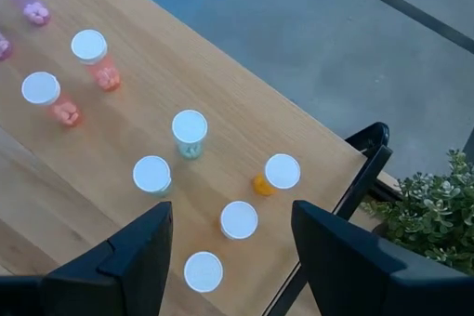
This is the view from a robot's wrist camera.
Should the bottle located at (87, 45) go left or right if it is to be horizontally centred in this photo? right
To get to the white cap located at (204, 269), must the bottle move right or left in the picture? right
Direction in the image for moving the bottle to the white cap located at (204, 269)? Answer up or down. down
